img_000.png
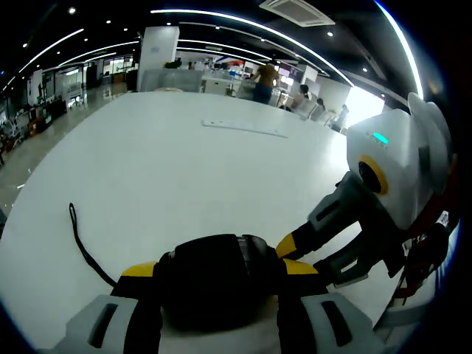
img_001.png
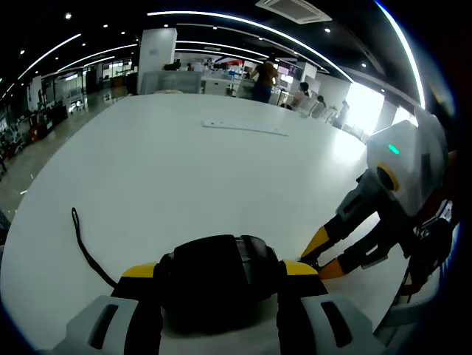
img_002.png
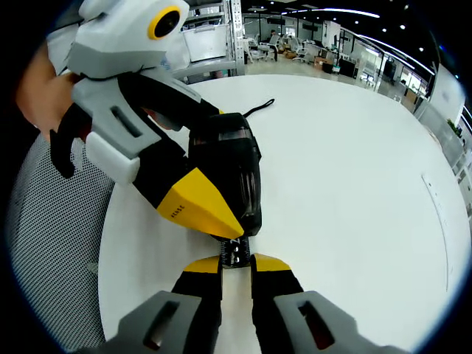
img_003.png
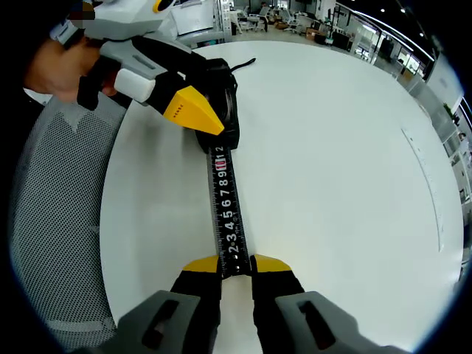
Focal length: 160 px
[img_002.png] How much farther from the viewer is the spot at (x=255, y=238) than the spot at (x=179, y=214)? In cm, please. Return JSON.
{"estimate_cm": 5.9}

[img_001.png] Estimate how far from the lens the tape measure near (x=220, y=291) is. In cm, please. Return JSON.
{"estimate_cm": 7.1}

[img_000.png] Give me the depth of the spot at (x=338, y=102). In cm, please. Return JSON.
{"estimate_cm": 386.1}

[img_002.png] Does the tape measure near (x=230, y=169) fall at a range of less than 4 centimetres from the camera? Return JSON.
{"estimate": false}

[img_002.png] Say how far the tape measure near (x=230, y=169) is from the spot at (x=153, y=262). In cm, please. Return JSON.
{"estimate_cm": 12.3}

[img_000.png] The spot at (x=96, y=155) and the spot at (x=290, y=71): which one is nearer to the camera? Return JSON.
{"estimate": "spot at (x=96, y=155)"}

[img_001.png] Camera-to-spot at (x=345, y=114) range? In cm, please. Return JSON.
{"estimate_cm": 297.4}

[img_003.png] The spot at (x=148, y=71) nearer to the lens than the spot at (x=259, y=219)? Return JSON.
{"estimate": true}

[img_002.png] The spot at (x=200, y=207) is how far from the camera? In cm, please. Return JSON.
{"estimate_cm": 7.4}

